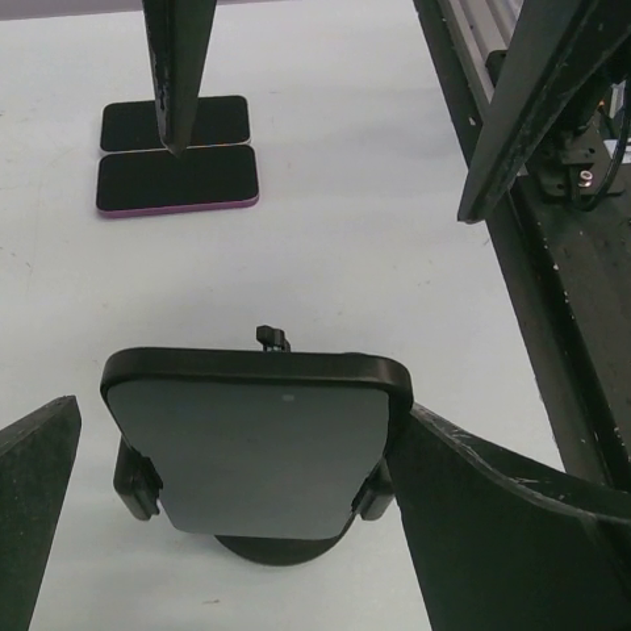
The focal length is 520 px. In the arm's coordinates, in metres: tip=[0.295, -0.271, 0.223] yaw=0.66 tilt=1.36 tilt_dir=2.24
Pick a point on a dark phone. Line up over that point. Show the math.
Dark phone: pixel (253, 454)
Going straight down, the gripper lands at: (237, 380)
Gap right in the image ≈ 0.004 m
Gap up in the image ≈ -0.019 m
Image right, in the arm's axes = (cos(yaw), sin(yaw)) = (cos(0.66), sin(0.66)) = (0.790, 0.613)
Image up, in the arm's axes = (-sin(yaw), cos(yaw)) = (-0.613, 0.790)
Move = gap right × image right + gap up × image up = 0.004 × (0.790, 0.613) + (-0.019) × (-0.613, 0.790) = (0.015, -0.013) m
Target = tip + move = (0.295, -0.271) + (0.015, -0.013) = (0.310, -0.284) m
Length of the move = √(0.015² + (-0.013)²) = 0.01985 m
Lined up to begin with (within 0.02 m)? 0.01985 < 0.02, so yes
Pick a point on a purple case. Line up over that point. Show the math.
Purple case: pixel (175, 180)
Going straight down, the gripper lands at: (237, 380)
Gap right in the image ≈ -0.075 m
Gap up in the image ≈ 0.275 m
Image right, in the arm's axes = (cos(yaw), sin(yaw)) = (cos(0.66), sin(0.66)) = (0.790, 0.613)
Image up, in the arm's axes = (-sin(yaw), cos(yaw)) = (-0.613, 0.790)
Move = gap right × image right + gap up × image up = -0.075 × (0.790, 0.613) + 0.275 × (-0.613, 0.790) = (-0.228, 0.171) m
Target = tip + move = (0.295, -0.271) + (-0.228, 0.171) = (0.067, -0.100) m
Length of the move = √((-0.228)² + 0.171²) = 0.285 m
Lined up to begin with (within 0.02 m)? 0.285 ≥ 0.02, so no
